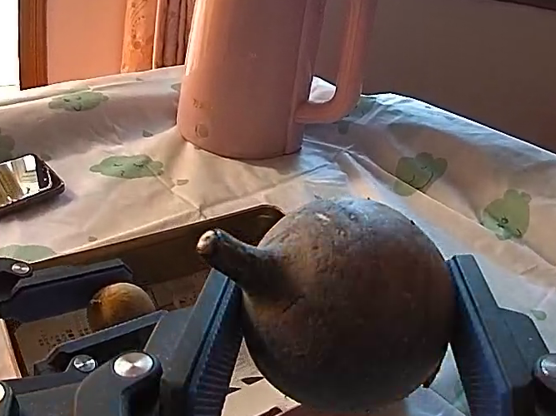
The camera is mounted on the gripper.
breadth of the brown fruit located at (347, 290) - 4.4cm
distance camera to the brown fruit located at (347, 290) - 9.5cm
